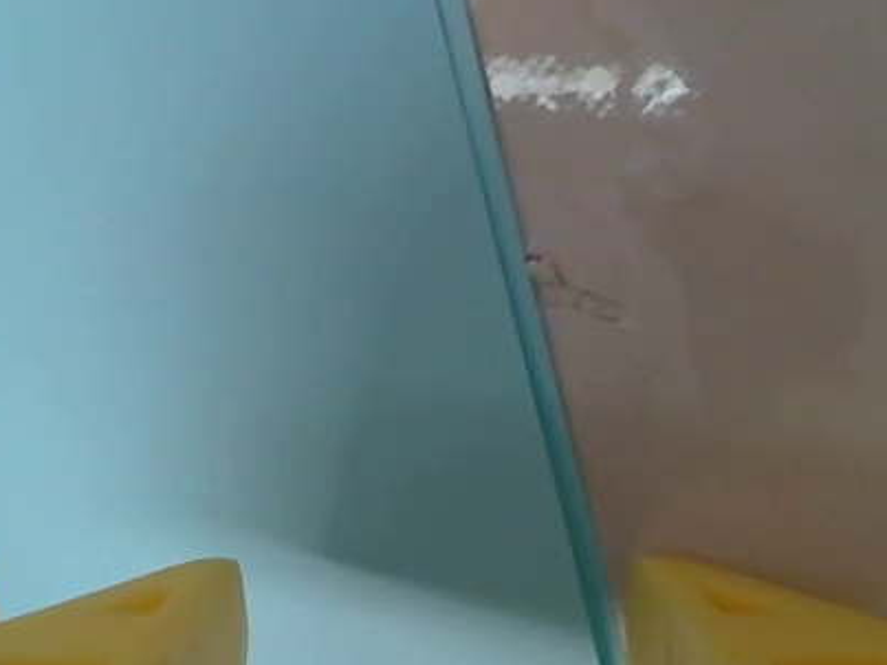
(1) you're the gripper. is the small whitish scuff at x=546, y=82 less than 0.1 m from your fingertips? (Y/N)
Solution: Y
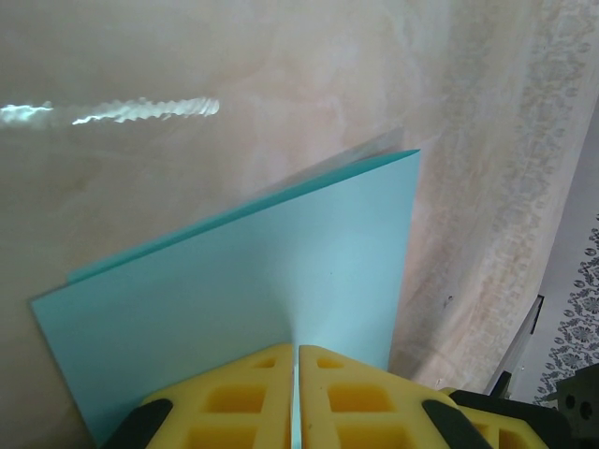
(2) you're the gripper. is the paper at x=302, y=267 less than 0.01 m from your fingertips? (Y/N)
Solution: N
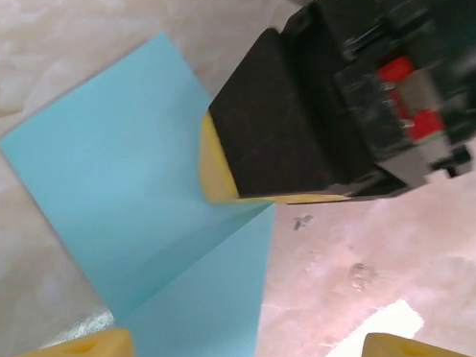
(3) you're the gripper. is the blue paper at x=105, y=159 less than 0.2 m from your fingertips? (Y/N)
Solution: Y
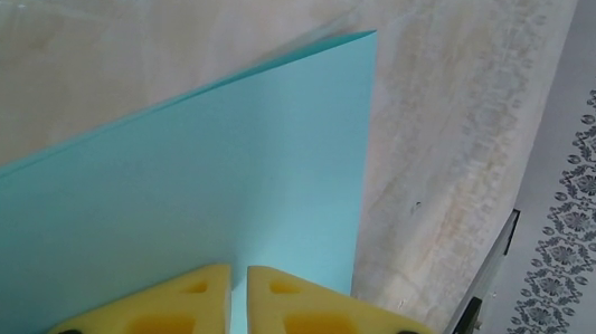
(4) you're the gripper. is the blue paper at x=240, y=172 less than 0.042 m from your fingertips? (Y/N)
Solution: Y
